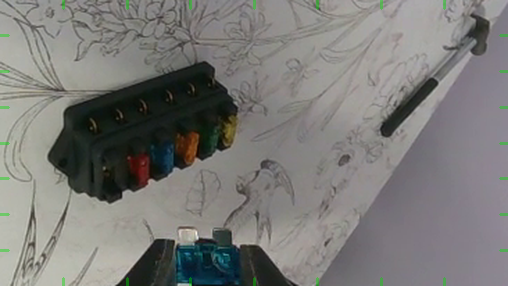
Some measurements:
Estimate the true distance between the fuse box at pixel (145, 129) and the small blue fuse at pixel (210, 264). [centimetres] 14.1 centimeters
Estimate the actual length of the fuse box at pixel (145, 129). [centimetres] 10.2 centimeters
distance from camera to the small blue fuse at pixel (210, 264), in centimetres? 14.7 centimeters
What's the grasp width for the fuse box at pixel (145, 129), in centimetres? 5.1 centimeters
